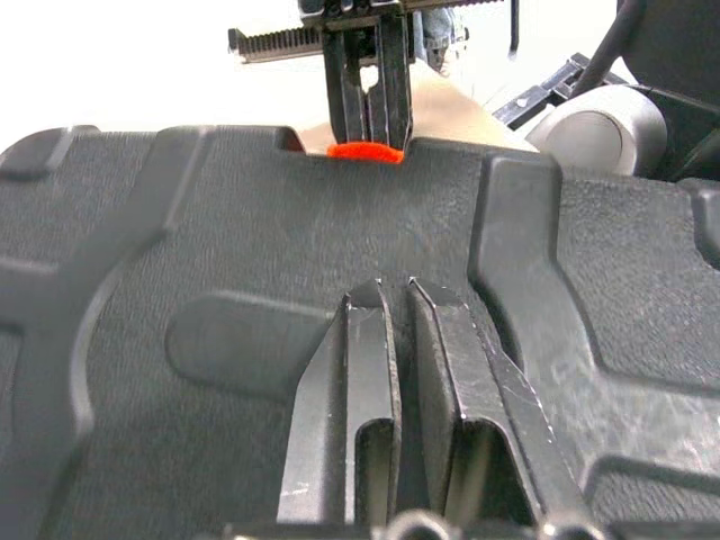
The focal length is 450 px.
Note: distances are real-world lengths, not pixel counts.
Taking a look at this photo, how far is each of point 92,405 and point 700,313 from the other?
160 mm

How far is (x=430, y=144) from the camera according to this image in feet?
0.472

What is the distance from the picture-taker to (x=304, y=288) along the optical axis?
0.403ft

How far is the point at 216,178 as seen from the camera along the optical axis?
0.148 metres

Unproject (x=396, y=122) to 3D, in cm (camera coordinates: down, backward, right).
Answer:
(-5.5, -15.9, 1.4)

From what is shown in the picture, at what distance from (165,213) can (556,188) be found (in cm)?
12.3

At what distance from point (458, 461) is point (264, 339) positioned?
0.066 m

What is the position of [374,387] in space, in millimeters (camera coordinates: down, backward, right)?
(17, -66, 3)

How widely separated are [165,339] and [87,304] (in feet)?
0.105

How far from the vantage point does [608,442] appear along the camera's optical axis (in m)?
0.093

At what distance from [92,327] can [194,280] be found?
0.033 m

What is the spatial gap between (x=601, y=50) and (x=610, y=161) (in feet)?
0.646

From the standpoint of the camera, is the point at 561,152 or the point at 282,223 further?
the point at 561,152

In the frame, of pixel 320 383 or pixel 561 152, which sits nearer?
pixel 320 383

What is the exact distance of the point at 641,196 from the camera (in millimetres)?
126

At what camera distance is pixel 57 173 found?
0.500 feet

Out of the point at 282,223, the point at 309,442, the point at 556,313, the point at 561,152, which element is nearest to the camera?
the point at 309,442

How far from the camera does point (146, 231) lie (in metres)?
0.143

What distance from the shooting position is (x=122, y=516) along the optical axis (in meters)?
0.102

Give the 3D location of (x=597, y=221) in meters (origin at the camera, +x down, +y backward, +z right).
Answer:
(-0.015, -0.124, 0.069)

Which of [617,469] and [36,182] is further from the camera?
[36,182]

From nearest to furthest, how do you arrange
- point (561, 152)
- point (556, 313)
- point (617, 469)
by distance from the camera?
point (617, 469) → point (556, 313) → point (561, 152)

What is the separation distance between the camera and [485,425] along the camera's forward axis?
62mm
